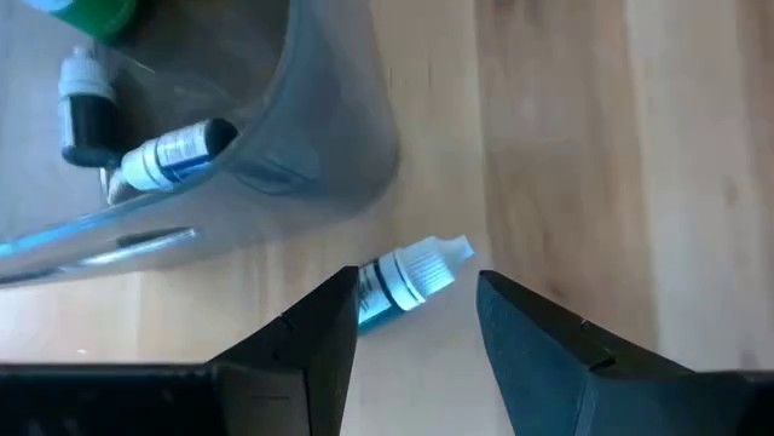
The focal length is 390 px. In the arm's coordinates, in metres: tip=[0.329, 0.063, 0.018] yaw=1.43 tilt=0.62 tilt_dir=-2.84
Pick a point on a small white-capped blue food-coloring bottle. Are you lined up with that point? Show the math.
Small white-capped blue food-coloring bottle: pixel (409, 277)
Where the gripper would land if lowered vertically: (425, 289)
Gap right in the image ≈ -0.002 m
Gap up in the image ≈ 0.003 m
Image right, in the arm's axes = (cos(yaw), sin(yaw)) = (cos(1.43), sin(1.43)) = (0.140, 0.990)
Image up, in the arm's axes = (-sin(yaw), cos(yaw)) = (-0.990, 0.140)
Move = gap right × image right + gap up × image up = -0.002 × (0.140, 0.990) + 0.003 × (-0.990, 0.140) = (-0.003, -0.002) m
Goal = tip + move = (0.329, 0.063) + (-0.003, -0.002) = (0.326, 0.061) m
Length of the move = √((-0.003)² + (-0.002)²) = 0.004 m
Lined up (within 0.02 m)? 0.004 < 0.02, so yes
